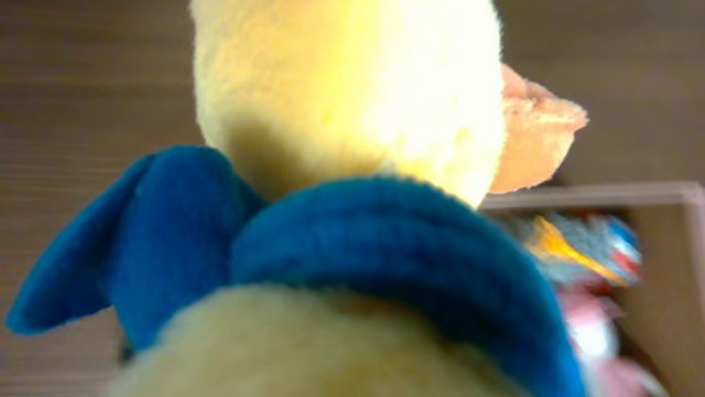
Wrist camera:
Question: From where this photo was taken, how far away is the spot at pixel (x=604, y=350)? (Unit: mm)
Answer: 266 millimeters

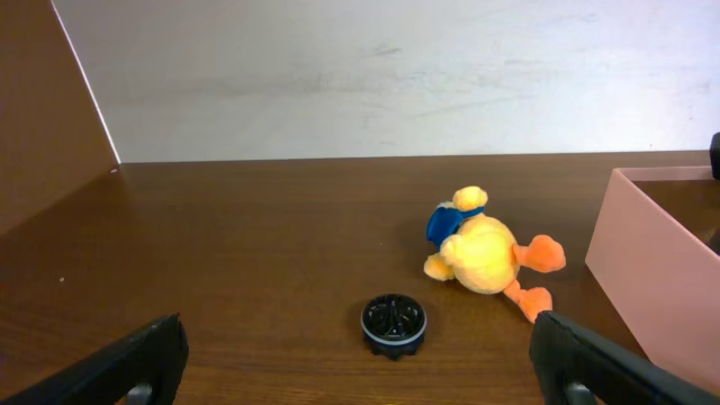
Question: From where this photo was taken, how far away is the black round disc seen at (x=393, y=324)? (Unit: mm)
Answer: 284 millimeters

